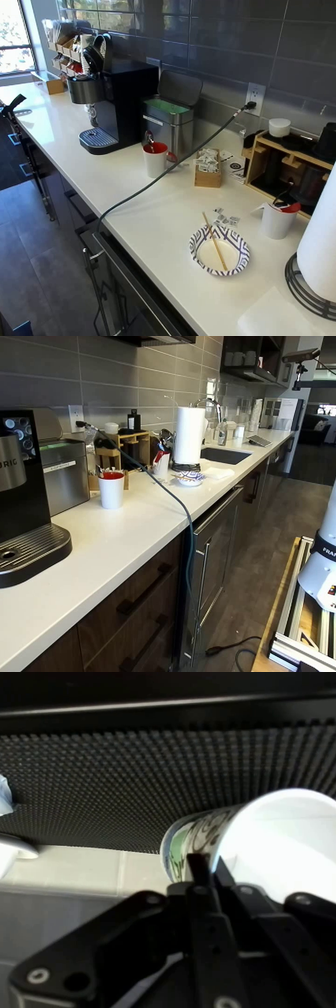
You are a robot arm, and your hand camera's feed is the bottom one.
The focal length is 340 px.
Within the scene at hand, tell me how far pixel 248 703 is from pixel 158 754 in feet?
0.173

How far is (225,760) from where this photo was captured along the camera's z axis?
0.170 m

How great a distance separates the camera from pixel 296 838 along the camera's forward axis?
0.680ft

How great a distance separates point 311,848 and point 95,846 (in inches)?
11.91

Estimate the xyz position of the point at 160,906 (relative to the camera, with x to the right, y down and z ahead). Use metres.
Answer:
(-0.003, 0.023, 0.117)

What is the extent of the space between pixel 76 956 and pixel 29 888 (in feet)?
1.430

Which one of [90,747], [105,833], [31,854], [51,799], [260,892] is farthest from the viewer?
[31,854]

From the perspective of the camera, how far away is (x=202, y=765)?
0.578 ft

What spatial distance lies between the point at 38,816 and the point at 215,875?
0.713ft

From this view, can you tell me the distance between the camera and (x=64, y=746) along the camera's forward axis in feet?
0.533

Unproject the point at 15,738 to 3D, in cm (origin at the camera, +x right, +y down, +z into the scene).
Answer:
(-7.3, -4.8, 15.9)

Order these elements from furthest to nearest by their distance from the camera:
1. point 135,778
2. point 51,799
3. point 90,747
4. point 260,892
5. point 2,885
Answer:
point 2,885 > point 51,799 > point 135,778 > point 90,747 > point 260,892

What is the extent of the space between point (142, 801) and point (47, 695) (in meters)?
0.111

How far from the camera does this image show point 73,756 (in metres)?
0.176

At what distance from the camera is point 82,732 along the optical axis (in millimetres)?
151

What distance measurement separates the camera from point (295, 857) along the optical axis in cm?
21.2

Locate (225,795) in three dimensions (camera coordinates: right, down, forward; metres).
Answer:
(0.036, -0.028, 0.218)

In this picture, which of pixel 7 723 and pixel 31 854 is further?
pixel 31 854

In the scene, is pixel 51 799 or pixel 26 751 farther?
pixel 51 799

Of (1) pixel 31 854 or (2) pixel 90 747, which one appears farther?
(1) pixel 31 854

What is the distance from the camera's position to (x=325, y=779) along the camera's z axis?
18.7 cm

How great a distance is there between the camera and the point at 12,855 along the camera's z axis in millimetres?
438
